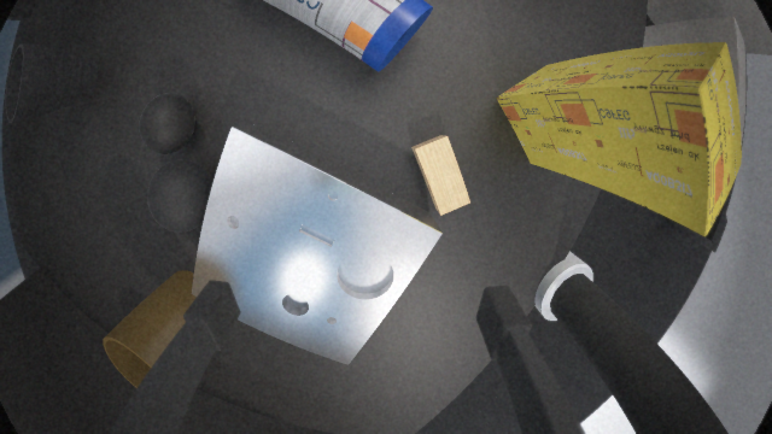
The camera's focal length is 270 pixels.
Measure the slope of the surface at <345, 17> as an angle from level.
38 deg
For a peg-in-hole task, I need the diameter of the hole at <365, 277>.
1.8 inches
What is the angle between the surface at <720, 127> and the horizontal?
0 deg
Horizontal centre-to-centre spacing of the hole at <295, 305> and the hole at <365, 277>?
2.8 inches
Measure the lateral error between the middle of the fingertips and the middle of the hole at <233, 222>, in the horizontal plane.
4.1 inches
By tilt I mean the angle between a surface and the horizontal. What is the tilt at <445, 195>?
0 deg
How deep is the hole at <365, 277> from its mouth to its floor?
0.3 inches
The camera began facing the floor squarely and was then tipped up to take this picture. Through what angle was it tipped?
20 deg
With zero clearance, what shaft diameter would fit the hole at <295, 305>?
1.0 inches
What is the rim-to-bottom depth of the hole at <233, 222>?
0.2 inches
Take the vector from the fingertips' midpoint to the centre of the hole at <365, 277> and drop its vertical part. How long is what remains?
2.3 inches
